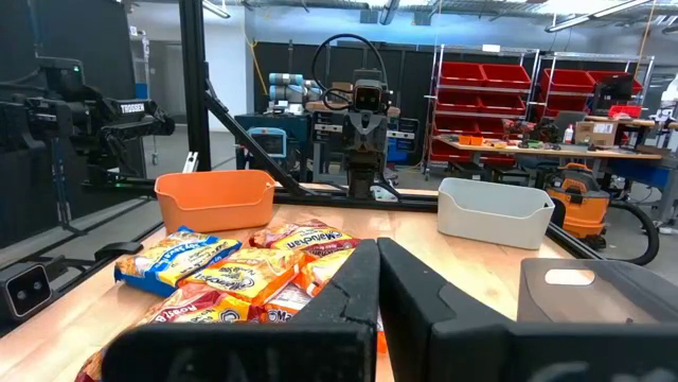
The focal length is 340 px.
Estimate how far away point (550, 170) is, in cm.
296.7
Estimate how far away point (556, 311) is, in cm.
38.7
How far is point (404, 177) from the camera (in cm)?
434.4
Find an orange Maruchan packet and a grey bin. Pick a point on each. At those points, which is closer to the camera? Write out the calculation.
Orange Maruchan packet: at (252, 274), depth ≈ 38.9 cm
Grey bin: at (488, 221), depth ≈ 59.9 cm
Compare the depths: 38.9 < 59.9
Closer to the camera: orange Maruchan packet
